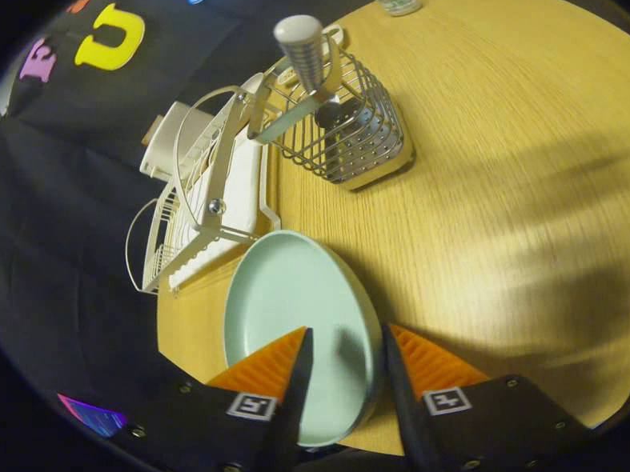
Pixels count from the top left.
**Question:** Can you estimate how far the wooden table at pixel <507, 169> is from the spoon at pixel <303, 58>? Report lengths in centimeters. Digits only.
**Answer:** 13.7

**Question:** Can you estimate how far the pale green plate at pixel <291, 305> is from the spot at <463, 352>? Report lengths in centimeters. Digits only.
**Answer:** 14.5

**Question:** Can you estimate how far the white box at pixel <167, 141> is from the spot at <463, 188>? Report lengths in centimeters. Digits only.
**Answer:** 60.2

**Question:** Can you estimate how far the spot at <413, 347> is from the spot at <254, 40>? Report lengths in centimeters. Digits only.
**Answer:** 81.6

